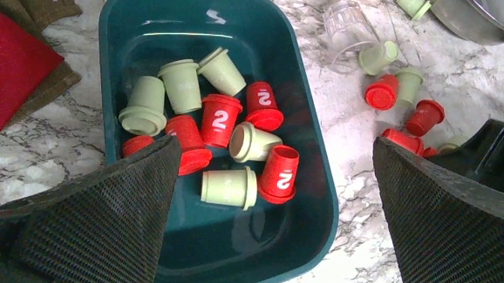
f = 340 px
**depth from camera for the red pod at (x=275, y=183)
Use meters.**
0.287 meters.

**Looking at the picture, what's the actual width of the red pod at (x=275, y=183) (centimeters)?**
2.7 centimeters.

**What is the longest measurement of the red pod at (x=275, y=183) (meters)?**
0.050 meters.

